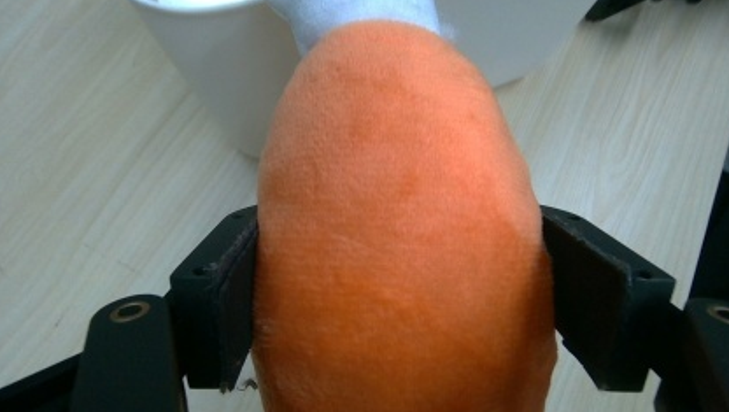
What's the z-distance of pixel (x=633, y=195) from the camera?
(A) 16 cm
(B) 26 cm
(B) 26 cm
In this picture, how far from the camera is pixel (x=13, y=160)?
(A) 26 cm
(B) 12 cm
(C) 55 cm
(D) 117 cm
(A) 26 cm
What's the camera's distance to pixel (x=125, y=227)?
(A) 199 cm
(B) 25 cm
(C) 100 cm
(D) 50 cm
(B) 25 cm
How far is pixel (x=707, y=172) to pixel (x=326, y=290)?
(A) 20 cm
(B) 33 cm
(B) 33 cm
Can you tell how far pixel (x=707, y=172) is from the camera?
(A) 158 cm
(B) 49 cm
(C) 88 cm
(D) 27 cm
(D) 27 cm
